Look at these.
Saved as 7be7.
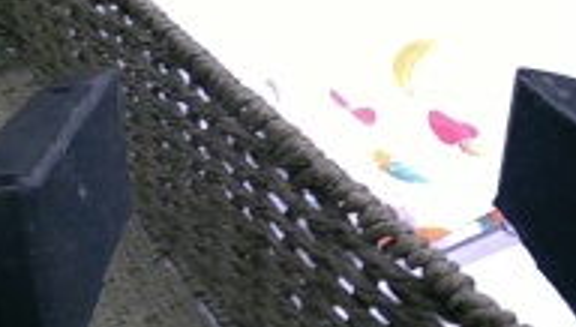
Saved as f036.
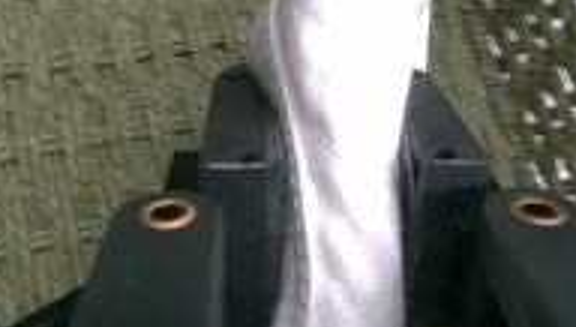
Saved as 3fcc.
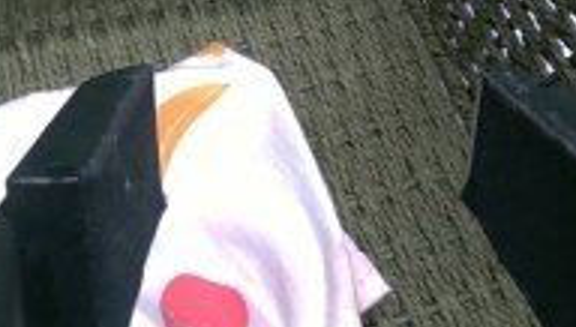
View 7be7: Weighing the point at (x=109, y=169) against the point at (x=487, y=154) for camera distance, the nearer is the point at (x=109, y=169).
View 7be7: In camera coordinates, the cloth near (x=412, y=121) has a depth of 36.9 centimeters.
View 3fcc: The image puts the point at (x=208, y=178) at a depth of 21.7 centimeters.
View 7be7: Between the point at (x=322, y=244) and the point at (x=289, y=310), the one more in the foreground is the point at (x=322, y=244).
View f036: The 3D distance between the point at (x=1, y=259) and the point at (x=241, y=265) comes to 11.4 centimeters.
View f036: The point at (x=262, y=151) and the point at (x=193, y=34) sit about 13.3 centimeters from each other.
